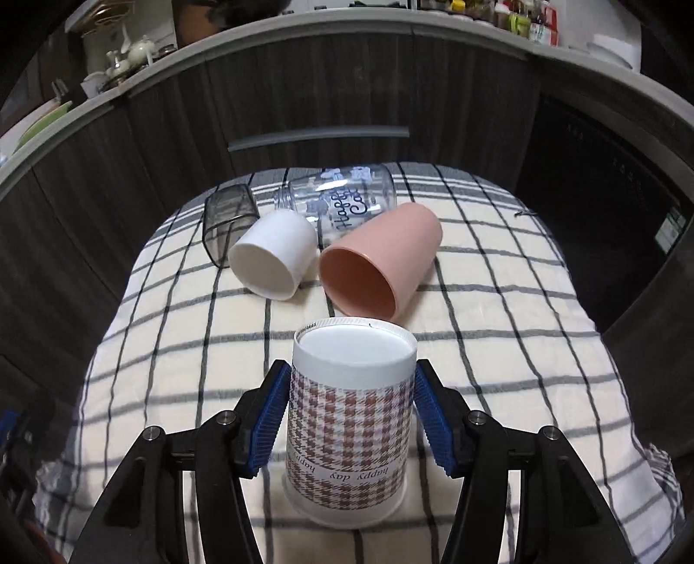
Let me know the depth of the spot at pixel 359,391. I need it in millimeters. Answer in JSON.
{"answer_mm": 85}
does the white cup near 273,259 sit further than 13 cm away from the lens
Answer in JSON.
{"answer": true}
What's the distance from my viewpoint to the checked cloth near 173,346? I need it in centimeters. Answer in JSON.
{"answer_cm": 21.2}
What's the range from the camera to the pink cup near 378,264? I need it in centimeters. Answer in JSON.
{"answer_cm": 16.7}
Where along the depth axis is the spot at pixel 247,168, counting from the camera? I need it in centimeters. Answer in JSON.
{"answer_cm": 78.4}
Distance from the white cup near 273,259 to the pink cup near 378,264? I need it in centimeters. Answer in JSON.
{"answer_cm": 8.3}
